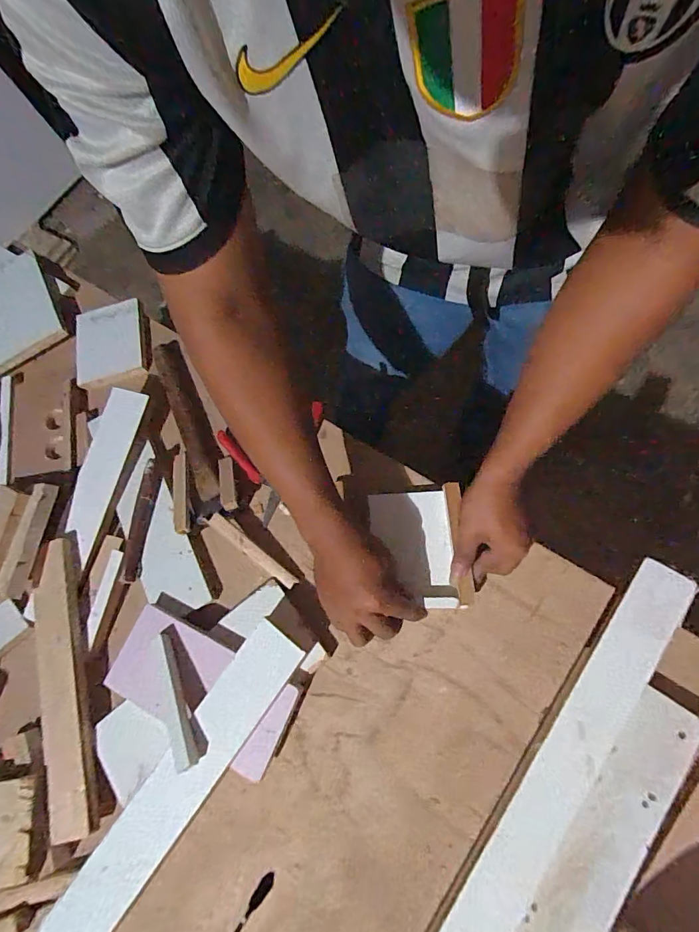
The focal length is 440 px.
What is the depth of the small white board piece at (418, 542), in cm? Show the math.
Edges: (416, 491), (429, 610)
True size ≈ 14.4 cm
Size in pixels = sqrt((429 - 416)^2 + (610 - 491)^2) = 120 px
Distance from the camera = focal length * true size / size in pixels = 440 * 14.4 / 120 = 52.8 cm
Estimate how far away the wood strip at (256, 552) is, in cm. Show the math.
Edges: (212, 515), (295, 585)
True size ≈ 14.0 cm
Size in pixels = sqrt((295 - 212)^2 + (585 - 515)^2) = 109 px
Distance from the camera = focal length * true size / size in pixels = 440 * 14.0 / 109 = 56.5 cm
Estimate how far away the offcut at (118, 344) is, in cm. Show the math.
Edges: (130, 299), (130, 388)
True size ≈ 14.4 cm
Size in pixels = 388 - 299 = 89 px
Distance from the camera = focal length * true size / size in pixels = 440 * 14.4 / 89 = 71.2 cm
